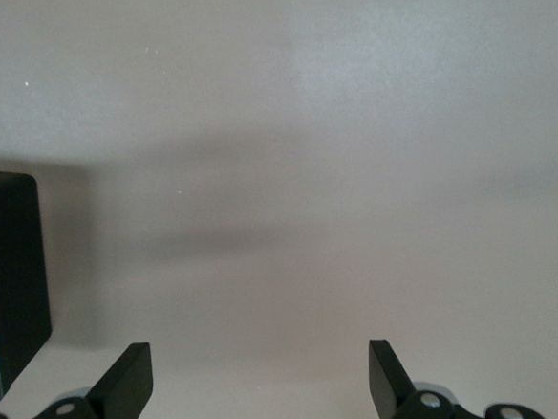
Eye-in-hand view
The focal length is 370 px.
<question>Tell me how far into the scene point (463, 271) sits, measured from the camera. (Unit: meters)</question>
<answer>0.448</answer>
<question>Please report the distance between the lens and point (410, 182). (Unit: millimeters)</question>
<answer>420</answer>
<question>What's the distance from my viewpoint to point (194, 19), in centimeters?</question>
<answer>38.1</answer>
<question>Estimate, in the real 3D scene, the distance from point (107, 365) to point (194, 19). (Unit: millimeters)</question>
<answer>449</answer>
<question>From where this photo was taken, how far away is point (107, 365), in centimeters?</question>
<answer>50.1</answer>
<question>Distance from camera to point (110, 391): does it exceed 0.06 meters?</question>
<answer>Yes.</answer>
